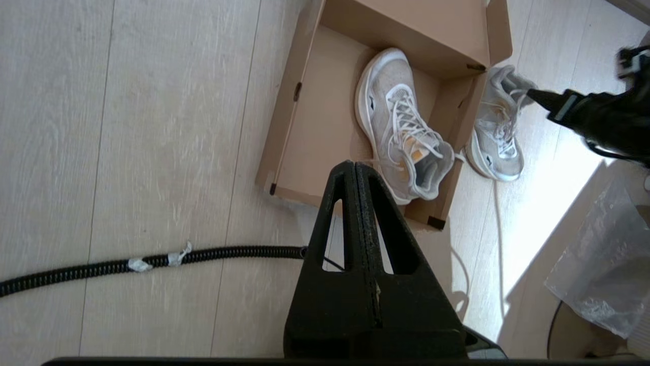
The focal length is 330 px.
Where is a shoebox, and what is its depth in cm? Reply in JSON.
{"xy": [450, 34], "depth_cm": 56.5}
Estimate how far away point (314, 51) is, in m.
0.585
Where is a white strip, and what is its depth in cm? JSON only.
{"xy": [174, 257], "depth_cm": 54.1}
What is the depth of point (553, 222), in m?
0.916
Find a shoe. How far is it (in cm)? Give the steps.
Location: (495, 156)
Edges: (489, 177), (518, 75)
Size in pixels = √((518 - 489)² + (177 - 75)²) = 106 px
Physical size ≈ 22.6 cm
Depth = focal length × physical size / size in pixels = 330 × 22.6 / 106 = 70.4 cm
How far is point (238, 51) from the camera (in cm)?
54.8
